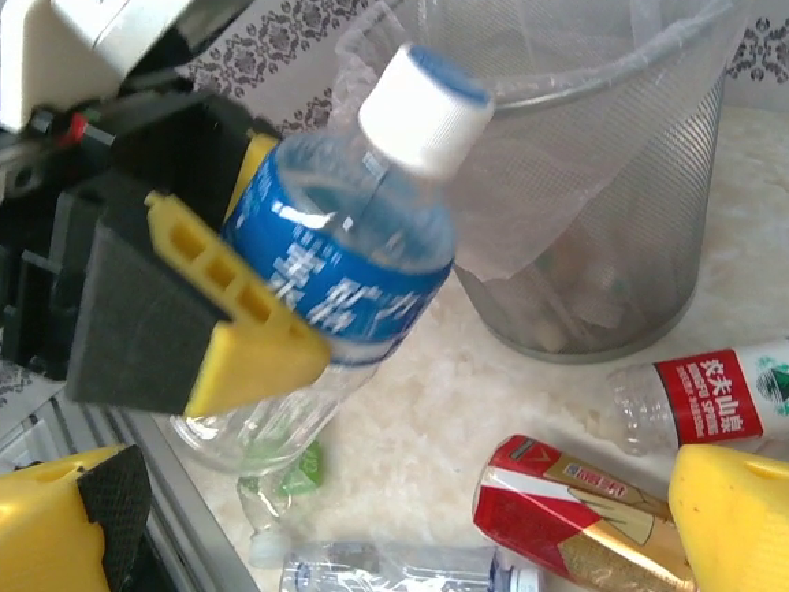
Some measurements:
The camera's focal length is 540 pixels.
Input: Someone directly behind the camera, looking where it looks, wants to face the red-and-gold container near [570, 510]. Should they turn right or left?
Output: Right.
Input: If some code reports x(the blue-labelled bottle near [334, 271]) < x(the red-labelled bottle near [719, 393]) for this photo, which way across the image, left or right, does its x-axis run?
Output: Right.
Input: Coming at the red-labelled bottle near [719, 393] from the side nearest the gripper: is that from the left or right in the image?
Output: Left.
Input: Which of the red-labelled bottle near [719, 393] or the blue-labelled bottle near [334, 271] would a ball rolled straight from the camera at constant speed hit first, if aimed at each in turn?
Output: The blue-labelled bottle.
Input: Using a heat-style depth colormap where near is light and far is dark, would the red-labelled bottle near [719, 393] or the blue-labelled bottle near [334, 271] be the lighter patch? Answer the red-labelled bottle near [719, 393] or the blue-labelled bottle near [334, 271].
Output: The blue-labelled bottle.
